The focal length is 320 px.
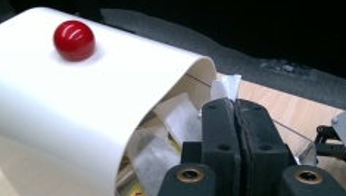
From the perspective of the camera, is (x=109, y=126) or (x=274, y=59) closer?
(x=109, y=126)

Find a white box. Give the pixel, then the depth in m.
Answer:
[53, 126], 0.199 m

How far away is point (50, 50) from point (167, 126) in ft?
0.314

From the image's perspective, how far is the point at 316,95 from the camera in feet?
4.643

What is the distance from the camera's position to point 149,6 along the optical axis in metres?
1.788

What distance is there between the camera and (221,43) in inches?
66.82

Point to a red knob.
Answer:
(74,40)

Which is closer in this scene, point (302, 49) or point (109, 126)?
point (109, 126)

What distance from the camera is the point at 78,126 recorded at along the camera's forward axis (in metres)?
0.191

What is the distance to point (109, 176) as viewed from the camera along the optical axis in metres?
0.178

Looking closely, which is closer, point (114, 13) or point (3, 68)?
point (3, 68)

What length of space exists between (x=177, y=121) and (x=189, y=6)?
4.881ft

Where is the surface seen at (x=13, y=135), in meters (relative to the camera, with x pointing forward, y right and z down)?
(0.221, -0.104, 0.025)

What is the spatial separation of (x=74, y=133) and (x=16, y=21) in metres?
0.122

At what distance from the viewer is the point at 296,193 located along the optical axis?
0.064 metres

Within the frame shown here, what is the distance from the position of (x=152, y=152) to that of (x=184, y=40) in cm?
160.4

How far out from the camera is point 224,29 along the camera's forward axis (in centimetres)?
163.6

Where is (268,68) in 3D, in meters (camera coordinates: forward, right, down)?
(1.580, 0.484, -0.149)

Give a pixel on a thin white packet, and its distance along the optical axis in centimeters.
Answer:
(225, 87), 14.1 centimeters

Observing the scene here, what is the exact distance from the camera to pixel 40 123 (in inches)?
8.05
